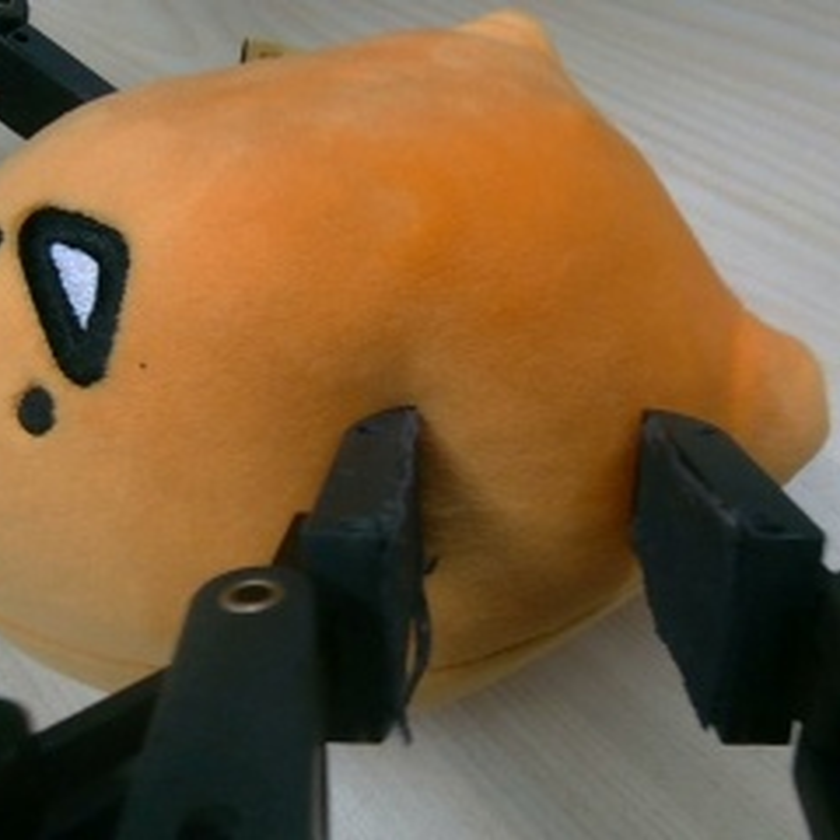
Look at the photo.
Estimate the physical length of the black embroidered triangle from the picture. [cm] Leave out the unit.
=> 1.9
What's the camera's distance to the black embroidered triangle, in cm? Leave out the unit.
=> 9.0
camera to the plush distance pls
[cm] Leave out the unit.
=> 8.6
